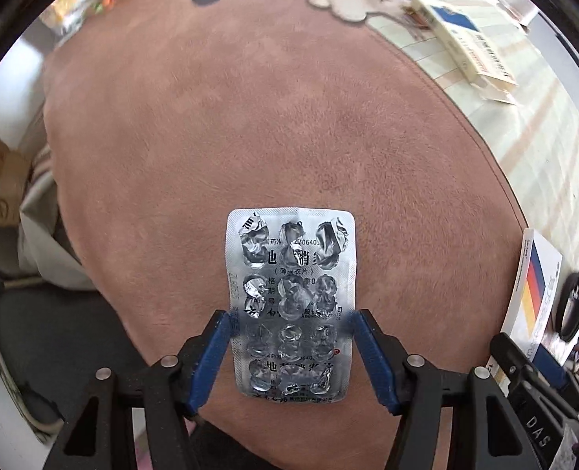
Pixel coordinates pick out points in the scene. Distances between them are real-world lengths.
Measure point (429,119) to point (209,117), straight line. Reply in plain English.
They're about 6.2 inches apart.
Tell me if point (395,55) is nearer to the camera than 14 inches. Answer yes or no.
Yes.
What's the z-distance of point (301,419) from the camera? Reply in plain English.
Depth: 5.2 inches.
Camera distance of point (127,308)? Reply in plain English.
Approximately 5.7 inches.
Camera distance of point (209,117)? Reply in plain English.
Depth: 5.7 inches.
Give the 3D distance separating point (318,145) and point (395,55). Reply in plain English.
Close to 4.8 inches.
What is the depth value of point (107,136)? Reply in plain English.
It's roughly 5.8 inches from the lens.
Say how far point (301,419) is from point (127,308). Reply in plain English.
Estimated: 5.9 inches.
